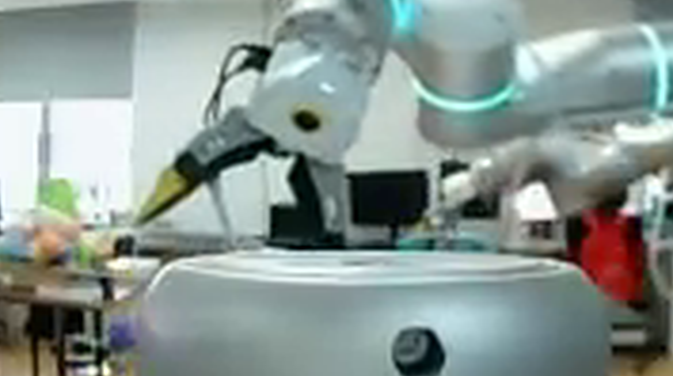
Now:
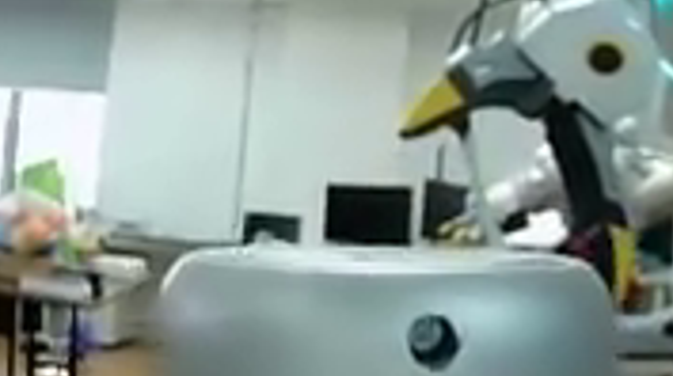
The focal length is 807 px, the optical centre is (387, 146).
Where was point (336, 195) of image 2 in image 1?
[358, 182]
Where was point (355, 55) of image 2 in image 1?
hidden
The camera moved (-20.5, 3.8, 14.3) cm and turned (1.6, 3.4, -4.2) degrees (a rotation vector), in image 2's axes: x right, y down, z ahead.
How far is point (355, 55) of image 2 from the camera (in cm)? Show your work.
In image 1: hidden, so can't triangulate
Depth by eye ≈ 486.3 cm
